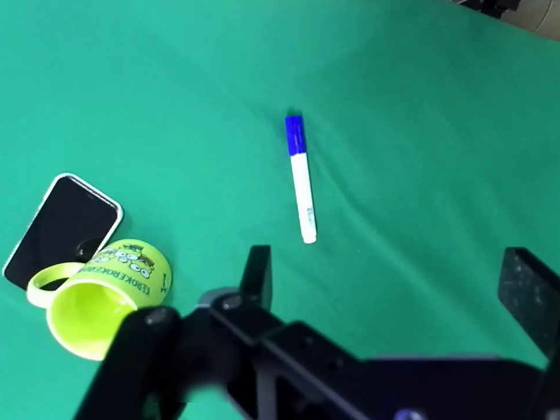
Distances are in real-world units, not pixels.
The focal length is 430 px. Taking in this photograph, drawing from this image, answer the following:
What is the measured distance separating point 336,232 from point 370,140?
104 millimetres

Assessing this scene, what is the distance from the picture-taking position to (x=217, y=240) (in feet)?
1.543

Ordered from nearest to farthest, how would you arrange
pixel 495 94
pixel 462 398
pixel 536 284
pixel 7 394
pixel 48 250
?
pixel 462 398 → pixel 536 284 → pixel 495 94 → pixel 48 250 → pixel 7 394

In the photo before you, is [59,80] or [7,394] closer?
[59,80]

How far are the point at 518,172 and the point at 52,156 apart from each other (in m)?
0.476

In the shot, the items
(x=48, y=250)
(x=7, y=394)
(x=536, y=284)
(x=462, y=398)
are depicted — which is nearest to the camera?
(x=462, y=398)

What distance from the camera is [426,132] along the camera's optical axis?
0.419m

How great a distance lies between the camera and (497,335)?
485 millimetres

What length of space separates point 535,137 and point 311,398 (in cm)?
43.0

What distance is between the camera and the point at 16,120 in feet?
1.454

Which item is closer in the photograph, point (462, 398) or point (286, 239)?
point (462, 398)

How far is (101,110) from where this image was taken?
17.12 inches

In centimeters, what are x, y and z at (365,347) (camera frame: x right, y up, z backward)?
(10.2, -16.4, -50.3)

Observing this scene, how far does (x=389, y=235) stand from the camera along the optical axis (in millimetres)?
455

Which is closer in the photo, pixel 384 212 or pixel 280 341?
pixel 280 341

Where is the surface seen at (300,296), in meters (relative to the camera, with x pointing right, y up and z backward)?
(0.024, -0.098, -0.486)

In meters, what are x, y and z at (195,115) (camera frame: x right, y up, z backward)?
(-0.083, 0.093, -0.429)

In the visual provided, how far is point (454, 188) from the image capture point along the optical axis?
0.434 metres

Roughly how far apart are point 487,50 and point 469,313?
284 mm

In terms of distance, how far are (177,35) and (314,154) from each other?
0.170 metres

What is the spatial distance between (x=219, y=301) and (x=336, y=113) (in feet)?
1.094

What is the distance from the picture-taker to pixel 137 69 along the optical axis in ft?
1.379

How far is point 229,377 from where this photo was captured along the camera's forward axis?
0.385 feet
